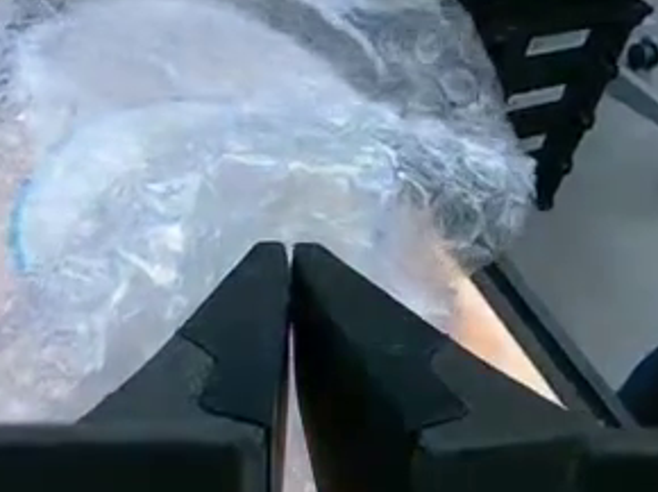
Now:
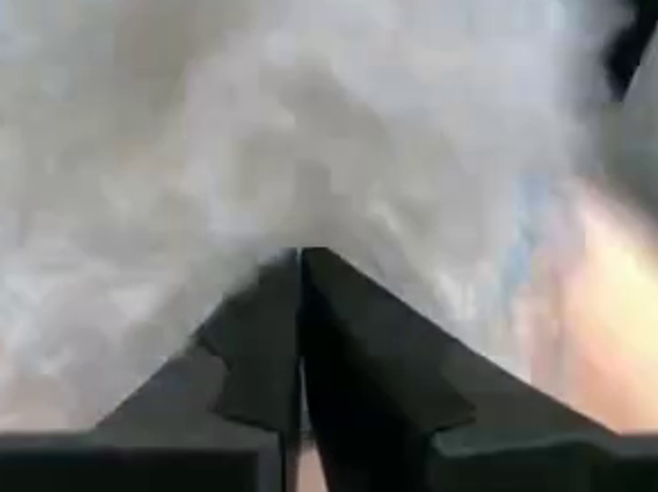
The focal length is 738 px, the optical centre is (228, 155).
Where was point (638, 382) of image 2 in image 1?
hidden
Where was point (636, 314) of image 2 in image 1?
hidden
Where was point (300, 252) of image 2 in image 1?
on the gripper
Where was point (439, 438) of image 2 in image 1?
on the gripper
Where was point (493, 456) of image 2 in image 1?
on the gripper
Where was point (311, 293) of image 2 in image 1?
on the gripper
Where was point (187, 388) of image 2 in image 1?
on the gripper
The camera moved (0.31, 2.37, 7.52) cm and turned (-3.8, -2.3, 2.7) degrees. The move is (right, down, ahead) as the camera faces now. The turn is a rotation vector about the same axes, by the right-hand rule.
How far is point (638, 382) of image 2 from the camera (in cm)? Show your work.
Same point in image 1: hidden, so can't triangulate
Depth: about 17.8 cm
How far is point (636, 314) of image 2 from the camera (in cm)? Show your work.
Same point in image 1: hidden, so can't triangulate
Depth: about 19.0 cm
